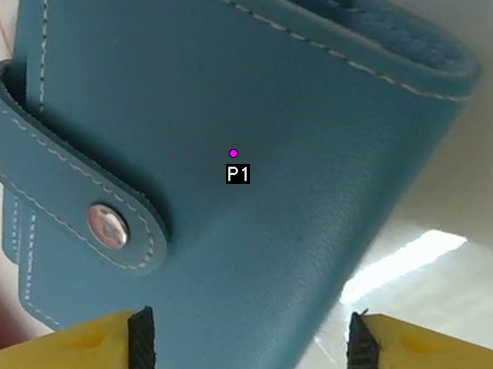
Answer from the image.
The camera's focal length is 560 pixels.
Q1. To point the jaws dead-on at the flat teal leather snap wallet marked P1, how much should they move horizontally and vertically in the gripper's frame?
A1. Left 0.3 centimeters, up 3.1 centimeters

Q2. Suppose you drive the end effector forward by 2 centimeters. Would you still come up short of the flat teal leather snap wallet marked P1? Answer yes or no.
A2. No

